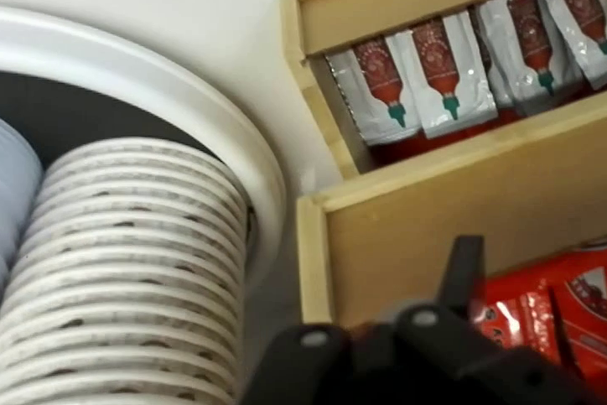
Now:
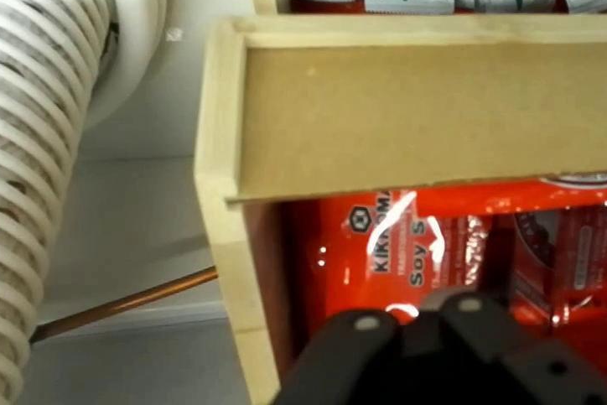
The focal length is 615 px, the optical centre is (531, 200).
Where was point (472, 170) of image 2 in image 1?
[507, 261]
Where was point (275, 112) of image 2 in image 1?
[354, 257]
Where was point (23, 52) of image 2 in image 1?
[190, 254]
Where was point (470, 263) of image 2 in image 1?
[540, 333]
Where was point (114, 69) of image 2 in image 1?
[259, 241]
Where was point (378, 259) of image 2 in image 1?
hidden
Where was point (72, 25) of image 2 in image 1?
[220, 222]
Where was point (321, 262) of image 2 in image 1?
hidden
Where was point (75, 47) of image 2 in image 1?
[225, 237]
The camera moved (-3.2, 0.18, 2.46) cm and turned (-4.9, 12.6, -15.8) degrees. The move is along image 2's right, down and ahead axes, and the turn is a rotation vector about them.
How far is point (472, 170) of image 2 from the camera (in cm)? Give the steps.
Same point in image 1: (507, 261)
Lens distortion: small
Corrected for the turn = (507, 261) rotated by (4.9, -12.6, 15.8) degrees = (361, 182)
Shift in x = 361 - 472 = -111 px
Pixels from centre = 361 - 531 = -170 px
Depth = (focal length × move right - pixels from centre × move ahead) / shift = (615 × (-3.2) - (-170) × 2.46) / (-111) = (-1968 - (-418.2)) / (-111) = -1549.8 / (-111) = 14.0 cm
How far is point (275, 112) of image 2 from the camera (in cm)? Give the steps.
Same point in image 1: (354, 257)
Lens distortion: small
Corrected for the turn = (354, 257) rotated by (4.9, -12.6, 15.8) degrees = (194, 133)
Shift in x = 194 - 275 = -81 px
Pixels from centre = 194 - 531 = -337 px
Depth = (focal length × move right - pixels from centre × move ahead) / shift = (615 × (-3.2) - (-337) × 2.46) / (-81) = (-1968 - (-829.02)) / (-81) = -1138.98 / (-81) = 14.1 cm
